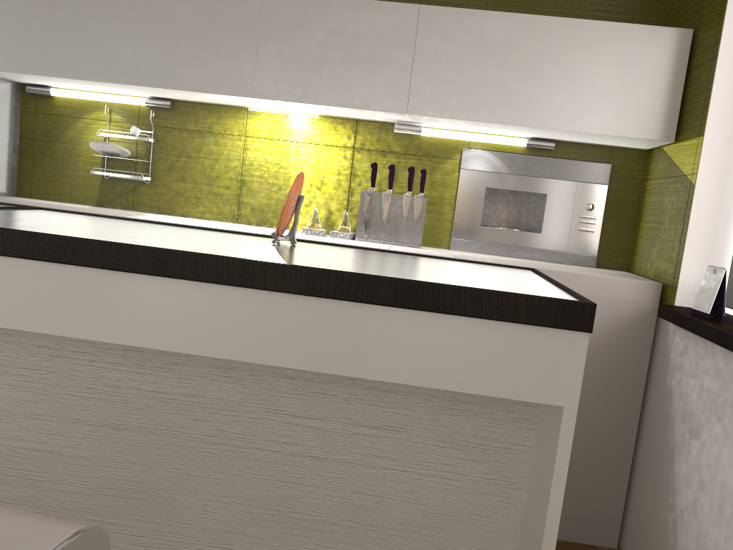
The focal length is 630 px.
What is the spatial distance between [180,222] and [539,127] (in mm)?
1527

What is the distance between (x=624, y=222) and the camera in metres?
2.86

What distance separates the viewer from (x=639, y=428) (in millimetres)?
2529

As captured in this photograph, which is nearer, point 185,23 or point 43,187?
point 185,23

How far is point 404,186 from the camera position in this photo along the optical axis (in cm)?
294

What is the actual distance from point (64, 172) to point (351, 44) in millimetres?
1569

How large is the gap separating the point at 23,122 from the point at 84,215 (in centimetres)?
162

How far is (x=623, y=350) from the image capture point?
8.10 feet

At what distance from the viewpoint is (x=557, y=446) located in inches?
45.9

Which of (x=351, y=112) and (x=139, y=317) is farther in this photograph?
(x=351, y=112)

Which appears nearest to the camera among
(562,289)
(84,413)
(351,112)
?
(562,289)

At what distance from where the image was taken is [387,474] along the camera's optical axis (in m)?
1.42

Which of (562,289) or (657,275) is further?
(657,275)

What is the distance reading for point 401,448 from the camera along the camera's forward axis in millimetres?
1407

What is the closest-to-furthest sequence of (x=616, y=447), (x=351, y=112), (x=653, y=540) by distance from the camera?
1. (x=653, y=540)
2. (x=616, y=447)
3. (x=351, y=112)

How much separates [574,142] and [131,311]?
224 cm

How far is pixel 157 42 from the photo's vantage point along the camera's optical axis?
2.64 m

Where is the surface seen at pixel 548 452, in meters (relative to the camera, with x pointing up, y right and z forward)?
(-0.34, 0.35, 1.23)

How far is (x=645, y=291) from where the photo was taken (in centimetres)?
244

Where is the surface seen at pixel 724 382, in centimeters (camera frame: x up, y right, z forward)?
(-32, 107, 190)

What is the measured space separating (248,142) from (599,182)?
63.8 inches

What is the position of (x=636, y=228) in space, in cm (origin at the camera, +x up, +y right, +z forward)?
(21, 122, 286)

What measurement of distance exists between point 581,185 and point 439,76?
0.83 metres
